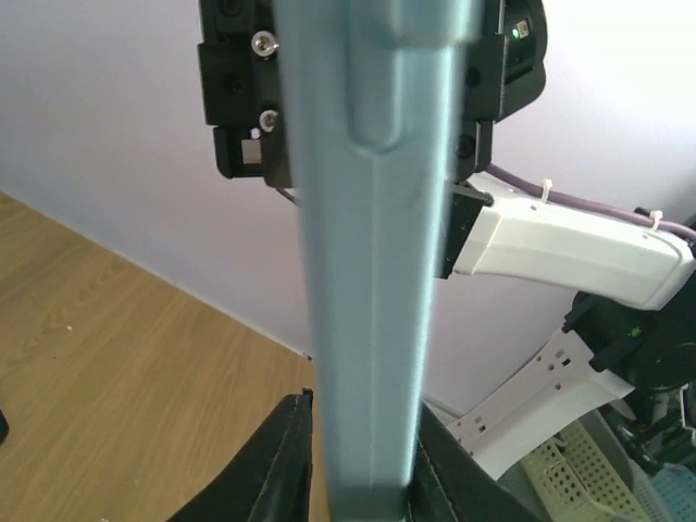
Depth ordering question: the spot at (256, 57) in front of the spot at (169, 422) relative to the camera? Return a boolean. true
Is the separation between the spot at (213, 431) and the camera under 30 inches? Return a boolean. true
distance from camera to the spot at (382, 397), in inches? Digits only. 2.5
